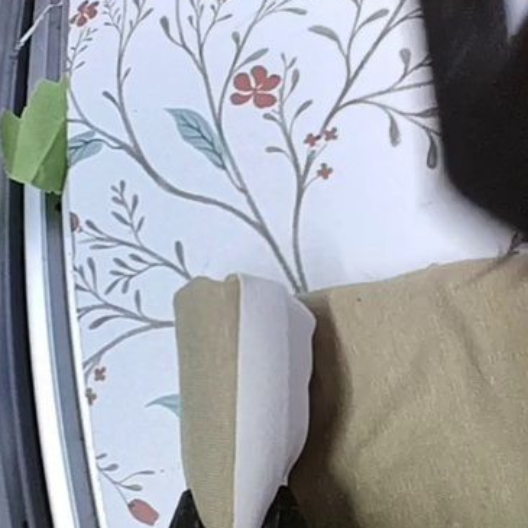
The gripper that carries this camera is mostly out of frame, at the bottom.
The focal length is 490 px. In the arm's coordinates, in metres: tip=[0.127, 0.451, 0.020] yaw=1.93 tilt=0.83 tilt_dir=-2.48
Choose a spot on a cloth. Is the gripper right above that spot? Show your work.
Cloth: pixel (498, 454)
Where the gripper would land: (256, 499)
Offset right in the picture ≈ 0.053 m
Offset up in the picture ≈ 0.008 m
Picture right, in the arm's axes = (cos(yaw), sin(yaw)) = (cos(1.93), sin(1.93)) = (-0.352, 0.936)
Picture up, in the arm's axes = (-sin(yaw), cos(yaw)) = (-0.936, -0.352)
Move = offset right × picture right + offset up × picture up = 0.053 × (-0.352, 0.936) + 0.008 × (-0.936, -0.352) = (-0.026, 0.047) m
Goal = tip + move = (0.127, 0.451) + (-0.026, 0.047) = (0.101, 0.498) m
Distance to move = √((-0.026)² + 0.047²) = 0.054 m
Lined up (within 0.02 m)? 0.054 ≥ 0.02, so no
